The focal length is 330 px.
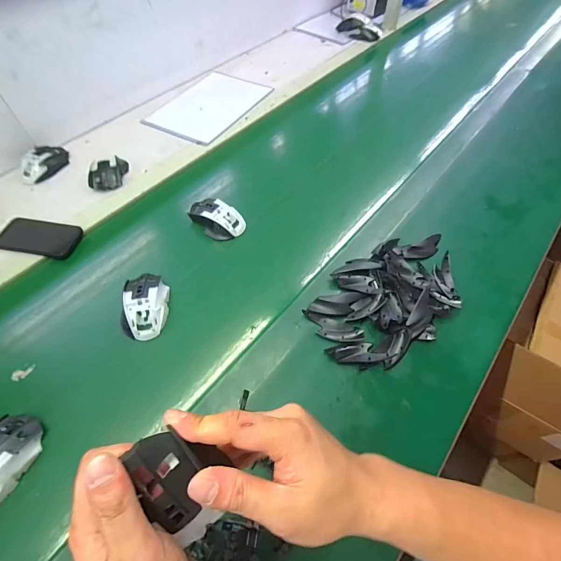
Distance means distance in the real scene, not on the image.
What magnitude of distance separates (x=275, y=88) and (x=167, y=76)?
27.7 cm

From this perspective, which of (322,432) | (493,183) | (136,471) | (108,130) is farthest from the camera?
(108,130)

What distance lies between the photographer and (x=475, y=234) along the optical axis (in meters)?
0.642

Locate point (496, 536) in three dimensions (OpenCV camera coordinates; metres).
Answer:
(0.172, 0.204, 0.262)

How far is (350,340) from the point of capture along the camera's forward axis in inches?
20.08

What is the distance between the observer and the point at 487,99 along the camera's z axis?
89.6 cm

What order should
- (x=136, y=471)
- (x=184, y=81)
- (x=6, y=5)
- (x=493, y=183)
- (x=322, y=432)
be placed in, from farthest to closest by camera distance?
(x=184, y=81)
(x=493, y=183)
(x=6, y=5)
(x=322, y=432)
(x=136, y=471)

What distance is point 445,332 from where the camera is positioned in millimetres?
527

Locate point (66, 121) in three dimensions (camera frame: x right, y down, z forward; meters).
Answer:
(-0.459, -0.342, 0.708)

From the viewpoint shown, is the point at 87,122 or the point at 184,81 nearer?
the point at 87,122

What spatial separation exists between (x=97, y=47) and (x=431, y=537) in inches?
37.40

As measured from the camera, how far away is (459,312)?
1.782ft

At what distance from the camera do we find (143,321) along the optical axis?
0.517 meters

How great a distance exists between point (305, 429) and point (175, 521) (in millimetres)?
106

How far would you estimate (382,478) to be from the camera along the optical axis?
26.3 centimetres

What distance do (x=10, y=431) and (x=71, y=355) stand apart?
4.47 inches

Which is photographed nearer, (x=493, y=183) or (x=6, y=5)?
(x=6, y=5)

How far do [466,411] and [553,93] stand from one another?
95.5cm

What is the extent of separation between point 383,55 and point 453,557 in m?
1.297

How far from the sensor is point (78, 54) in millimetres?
666

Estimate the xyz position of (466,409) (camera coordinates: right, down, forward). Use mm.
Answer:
(263, 182, 465)

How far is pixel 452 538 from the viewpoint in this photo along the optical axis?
0.254 metres
